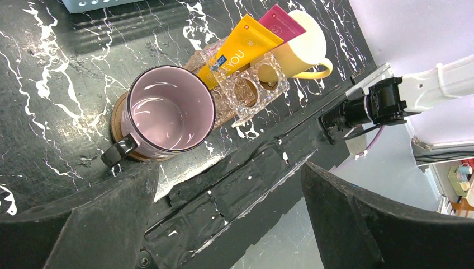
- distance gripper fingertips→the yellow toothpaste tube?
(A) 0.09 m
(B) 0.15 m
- B
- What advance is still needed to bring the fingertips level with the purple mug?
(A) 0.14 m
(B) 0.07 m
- A
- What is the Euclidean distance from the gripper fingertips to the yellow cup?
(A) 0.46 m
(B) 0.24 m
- B
